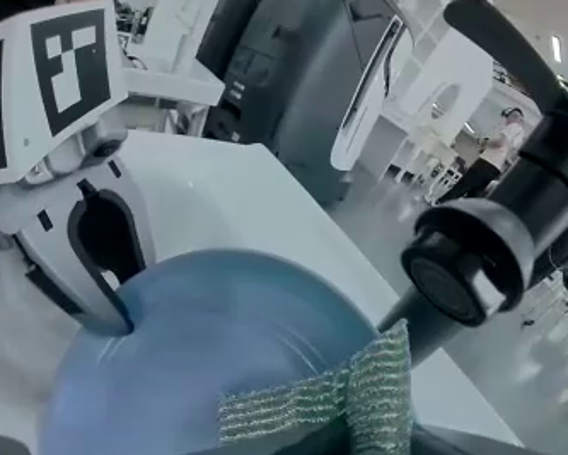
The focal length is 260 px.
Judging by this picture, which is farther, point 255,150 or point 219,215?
point 255,150

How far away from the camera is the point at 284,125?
104.8 cm

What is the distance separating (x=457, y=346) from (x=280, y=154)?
116.1 centimetres

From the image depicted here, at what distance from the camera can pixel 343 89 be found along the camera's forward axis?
104.7cm

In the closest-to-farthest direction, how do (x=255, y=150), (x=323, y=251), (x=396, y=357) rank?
(x=396, y=357)
(x=323, y=251)
(x=255, y=150)

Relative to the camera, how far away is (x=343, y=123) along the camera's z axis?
1.162m

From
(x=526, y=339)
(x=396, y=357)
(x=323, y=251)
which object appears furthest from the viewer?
(x=526, y=339)

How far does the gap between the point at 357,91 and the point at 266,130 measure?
1.351ft

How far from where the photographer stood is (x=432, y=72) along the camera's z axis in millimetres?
2331

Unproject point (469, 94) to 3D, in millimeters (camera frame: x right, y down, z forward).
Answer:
(2276, -1978, 2849)

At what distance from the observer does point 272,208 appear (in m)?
0.287

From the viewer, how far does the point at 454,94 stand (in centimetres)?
275.1

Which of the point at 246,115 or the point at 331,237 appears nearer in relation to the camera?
the point at 331,237

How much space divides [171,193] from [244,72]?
1.048 m

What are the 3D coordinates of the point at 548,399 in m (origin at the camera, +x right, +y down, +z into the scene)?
(1.405, 0.895, 0.688)

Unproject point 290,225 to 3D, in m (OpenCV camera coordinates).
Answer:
(0.007, -0.002, 0.273)

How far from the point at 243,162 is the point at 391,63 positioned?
3.649ft

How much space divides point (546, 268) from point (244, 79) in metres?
1.852

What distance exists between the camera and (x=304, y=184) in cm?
130.4

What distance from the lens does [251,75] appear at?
42.75 inches

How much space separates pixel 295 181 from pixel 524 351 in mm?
1783

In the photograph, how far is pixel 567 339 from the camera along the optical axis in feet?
4.507

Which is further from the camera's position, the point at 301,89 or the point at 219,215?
the point at 301,89
